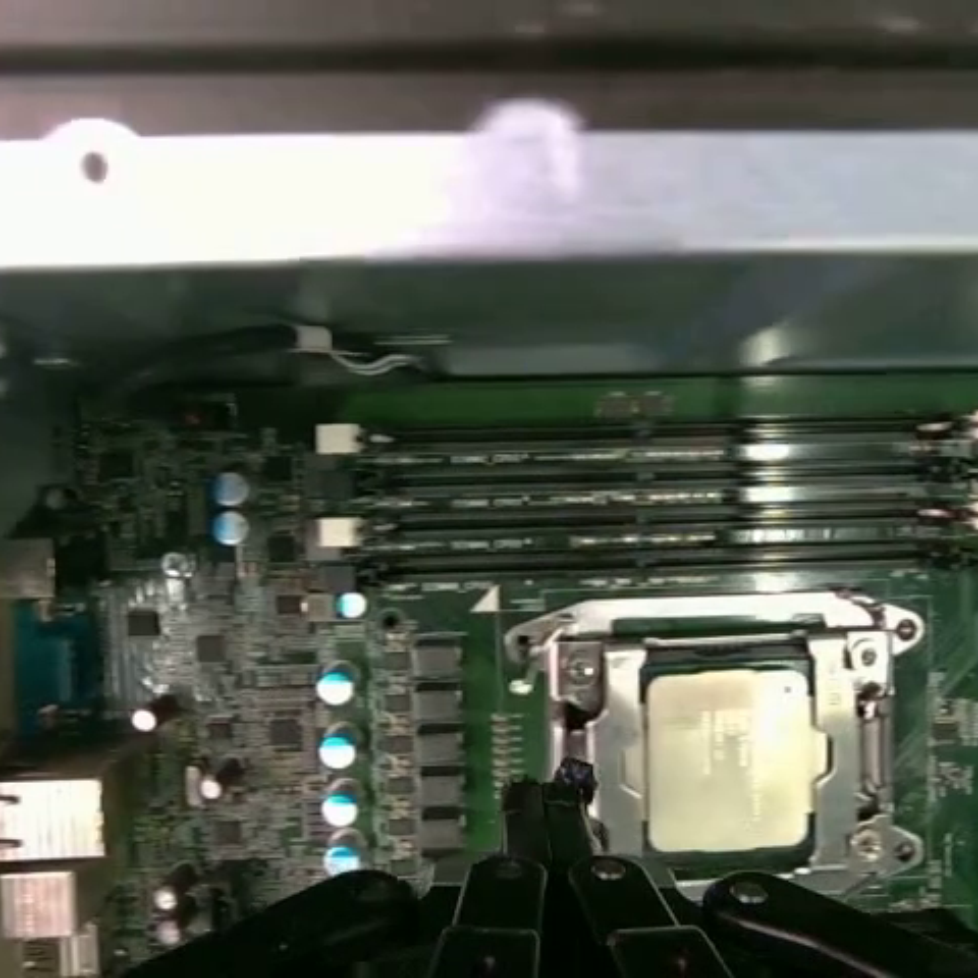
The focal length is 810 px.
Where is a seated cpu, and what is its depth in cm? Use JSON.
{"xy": [724, 761], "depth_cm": 19.1}
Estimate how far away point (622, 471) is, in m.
0.19
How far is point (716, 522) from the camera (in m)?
0.20
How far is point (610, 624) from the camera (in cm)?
19.6
